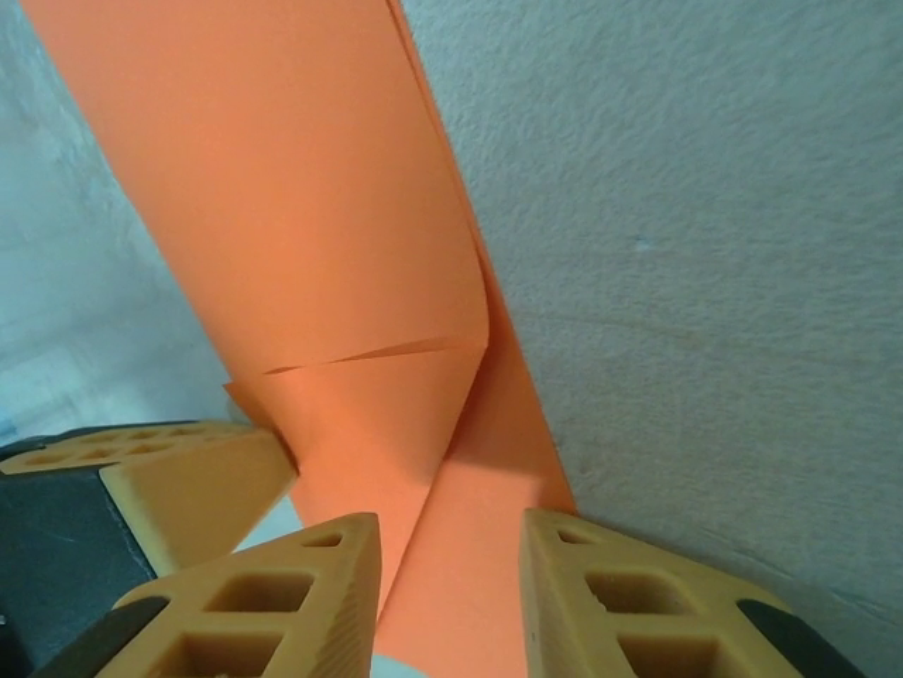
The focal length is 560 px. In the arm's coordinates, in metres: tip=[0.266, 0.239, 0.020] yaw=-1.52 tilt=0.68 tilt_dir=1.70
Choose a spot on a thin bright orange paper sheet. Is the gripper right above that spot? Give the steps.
Thin bright orange paper sheet: at (268, 130)
Where the gripper would land: (486, 502)
Gap right in the picture: about -0.046 m
Gap up in the picture: about 0.059 m
Picture right, in the arm's axes = (cos(yaw), sin(yaw)) = (cos(-1.52), sin(-1.52)) = (0.051, -0.999)
Picture up, in the arm's axes = (-sin(yaw), cos(yaw)) = (0.999, 0.051)
Move = gap right * picture right + gap up * picture up = -0.046 * (0.051, -0.999) + 0.059 * (0.999, 0.051) = (0.057, 0.049) m
Goal = tip + move = (0.266, 0.239) + (0.057, 0.049) = (0.323, 0.288) m
Distance to move = sqrt(0.057^2 + 0.049^2) = 0.075 m
Lined up (within 0.02 m)? 0.075 >= 0.02, so no
